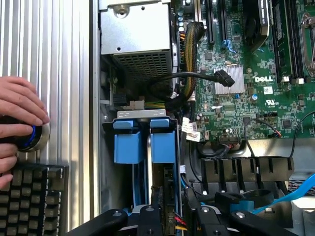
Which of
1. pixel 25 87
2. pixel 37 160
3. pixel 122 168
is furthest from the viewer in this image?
pixel 37 160

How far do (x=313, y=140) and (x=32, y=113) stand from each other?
445mm

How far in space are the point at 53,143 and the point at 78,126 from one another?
56 millimetres

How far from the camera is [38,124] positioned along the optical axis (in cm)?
31.7

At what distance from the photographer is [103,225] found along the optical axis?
8.2 centimetres

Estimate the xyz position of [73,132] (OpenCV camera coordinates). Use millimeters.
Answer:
(-149, 22, 345)

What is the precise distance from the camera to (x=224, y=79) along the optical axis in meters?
0.23

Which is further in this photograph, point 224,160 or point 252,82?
point 252,82

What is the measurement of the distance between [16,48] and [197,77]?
1.193 feet

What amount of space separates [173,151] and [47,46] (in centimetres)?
34.4

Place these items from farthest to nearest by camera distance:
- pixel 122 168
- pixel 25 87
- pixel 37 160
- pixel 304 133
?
1. pixel 37 160
2. pixel 25 87
3. pixel 304 133
4. pixel 122 168

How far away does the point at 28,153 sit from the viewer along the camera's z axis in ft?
1.14

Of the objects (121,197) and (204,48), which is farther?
(204,48)

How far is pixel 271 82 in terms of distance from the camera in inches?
11.70

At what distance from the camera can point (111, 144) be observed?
0.19 metres

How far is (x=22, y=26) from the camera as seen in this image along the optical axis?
0.38 metres

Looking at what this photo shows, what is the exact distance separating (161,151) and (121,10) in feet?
0.43

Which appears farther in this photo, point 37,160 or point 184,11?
point 37,160

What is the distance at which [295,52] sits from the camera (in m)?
0.29

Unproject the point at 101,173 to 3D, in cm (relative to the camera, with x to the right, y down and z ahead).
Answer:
(-4.8, 4.6, 16.6)

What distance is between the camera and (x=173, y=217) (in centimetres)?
16.2

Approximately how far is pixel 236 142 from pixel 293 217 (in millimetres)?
116

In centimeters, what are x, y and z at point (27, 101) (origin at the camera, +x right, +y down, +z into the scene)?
(-20.4, -3.0, 30.2)
